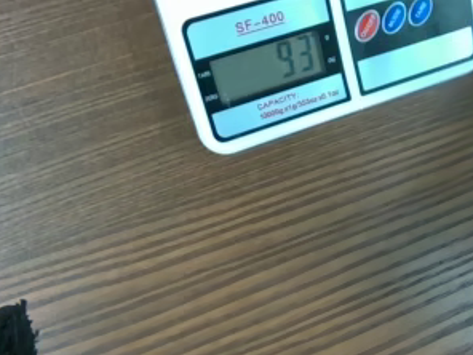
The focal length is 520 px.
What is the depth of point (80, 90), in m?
0.230
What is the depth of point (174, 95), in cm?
24.1
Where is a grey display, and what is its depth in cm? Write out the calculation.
Pixel: (280, 63)
Opposite edges: (215, 84), (321, 51)
Apparent span = √((321 − 215)² + (84 − 51)²) = 111 px
Real span ≈ 5.1 cm
Depth = focal length × real span / apparent span = 520 × 5.1 / 111 = 23.9 cm
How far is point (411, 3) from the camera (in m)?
0.247
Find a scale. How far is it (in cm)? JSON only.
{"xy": [323, 19], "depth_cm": 23.5}
